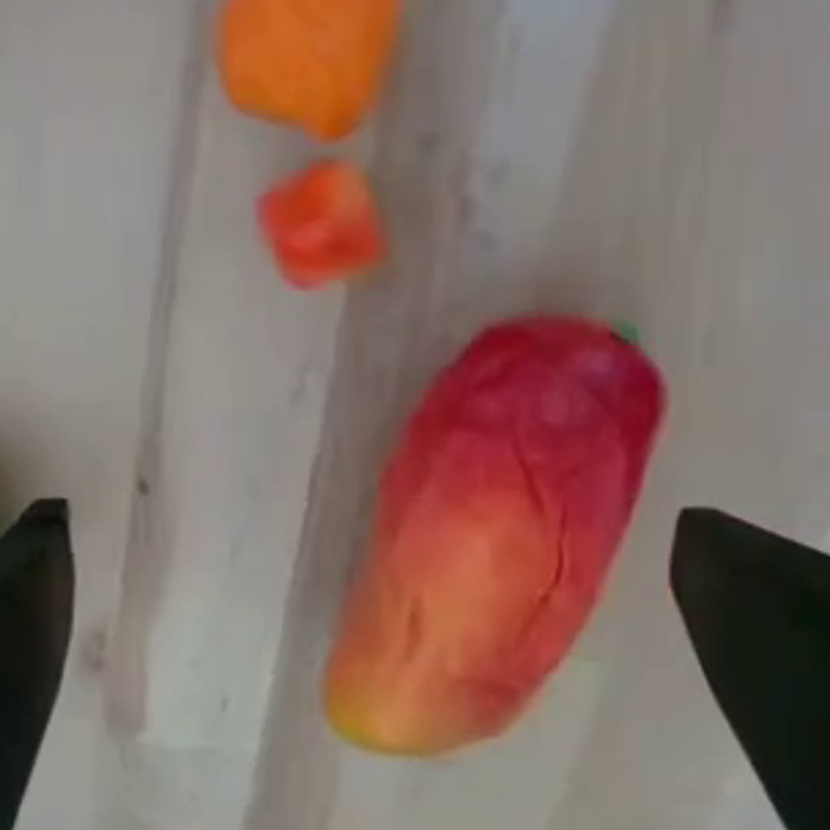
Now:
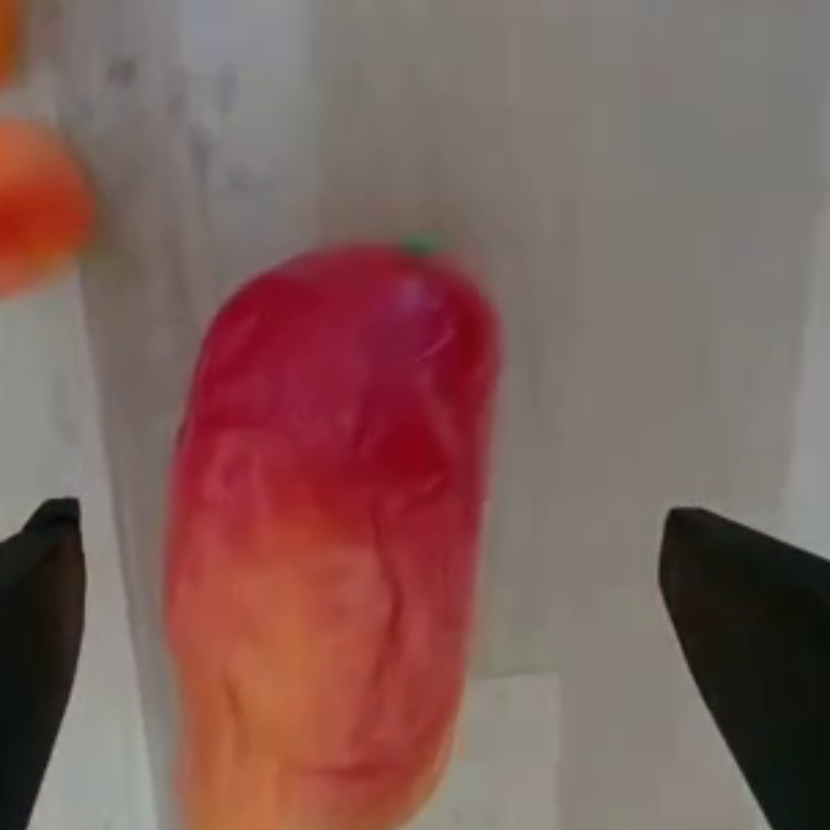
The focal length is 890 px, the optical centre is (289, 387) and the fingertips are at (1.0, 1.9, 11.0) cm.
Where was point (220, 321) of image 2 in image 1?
[474, 349]
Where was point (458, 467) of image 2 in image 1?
[622, 492]
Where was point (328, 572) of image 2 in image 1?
[516, 544]
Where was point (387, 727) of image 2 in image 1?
[519, 661]
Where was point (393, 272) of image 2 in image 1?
[608, 348]
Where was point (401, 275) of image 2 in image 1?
[613, 351]
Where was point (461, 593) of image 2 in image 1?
[598, 580]
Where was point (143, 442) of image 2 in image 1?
[354, 414]
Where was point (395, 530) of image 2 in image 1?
[569, 526]
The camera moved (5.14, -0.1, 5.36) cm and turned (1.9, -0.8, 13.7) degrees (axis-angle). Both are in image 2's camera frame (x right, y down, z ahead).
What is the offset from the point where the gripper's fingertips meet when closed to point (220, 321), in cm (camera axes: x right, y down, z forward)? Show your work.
Same point in image 1: (474, 349)
Lens distortion: small
With the camera's turn undone = (474, 349) rotated by (-1.9, 0.8, -13.7) degrees = (476, 334)
Parallax in x = 476 − 220 = 256 px
Pixels from centre = 476 − 289 = 187 px
Depth = (focal length × move right − pixels from centre × move ahead) ÷ parallax = (890 × 5.14 − 187 × 5.36) ÷ 256 = (4574.6 − 1002.32) ÷ 256 = 3572.28 ÷ 256 = 14.0 cm
Right of the camera = (x − centre x) × depth ÷ focal length = (220 − 289) × 14.0 ÷ 890 = -1.1 cm
Down from the camera = (y − centre y) × depth ÷ focal length = (321 − 387) × 14.0 ÷ 890 = -1.0 cm
From the fingertips = (right, down, depth) − fingertips = (-1.1, -1.0, 14.0) − (1.0, 1.9, 11.0) = (-2.1, -2.9, 3.0) cm
Is that point where the fingertips would close? no
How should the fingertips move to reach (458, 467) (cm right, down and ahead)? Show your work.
Same point in image 1: (622, 492)
Lens distortion: small
With the camera's turn undone = (622, 492) rotated by (-1.9, 0.8, -13.7) degrees = (656, 438)
Parallax in x = 656 − 458 = 198 px
Pixels from centre = 656 − 289 = 367 px
Depth = (focal length × move right − pixels from centre × move ahead) ÷ parallax = (890 × 5.14 − 367 × 5.36) ÷ 198 = (4574.6 − 1967.12) ÷ 198 = 2607.48 ÷ 198 = 13.2 cm
Right of the camera = (x − centre x) × depth ÷ focal length = (458 − 289) × 13.2 ÷ 890 = 2.5 cm
Down from the camera = (y − centre y) × depth ÷ focal length = (467 − 387) × 13.2 ÷ 890 = 1.2 cm
From the fingertips = (right, down, depth) − fingertips = (2.5, 1.2, 13.2) − (1.0, 1.9, 11.0) = (1.5, -0.7, 2.2) cm
Is that point where the fingertips would close? no
